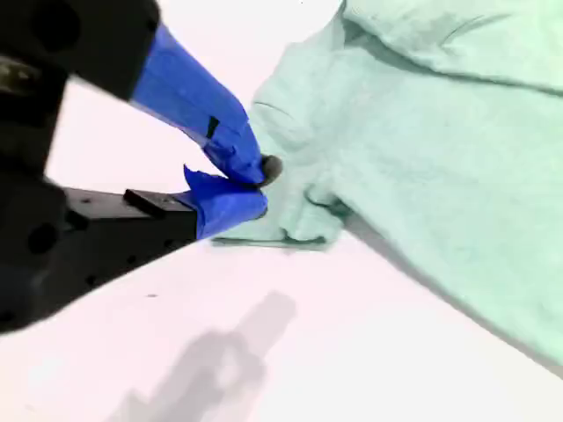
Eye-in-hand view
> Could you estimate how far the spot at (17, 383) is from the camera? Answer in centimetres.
19.2 centimetres
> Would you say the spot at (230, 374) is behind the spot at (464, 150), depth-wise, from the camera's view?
no
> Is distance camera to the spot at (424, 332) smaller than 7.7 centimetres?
no
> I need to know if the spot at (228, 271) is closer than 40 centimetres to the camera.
yes
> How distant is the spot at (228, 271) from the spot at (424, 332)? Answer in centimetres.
9.4 centimetres
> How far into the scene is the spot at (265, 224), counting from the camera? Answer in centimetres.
19.3 centimetres
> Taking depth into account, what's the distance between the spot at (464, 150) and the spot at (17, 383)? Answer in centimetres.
25.1 centimetres
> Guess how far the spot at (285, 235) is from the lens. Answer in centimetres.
18.7 centimetres
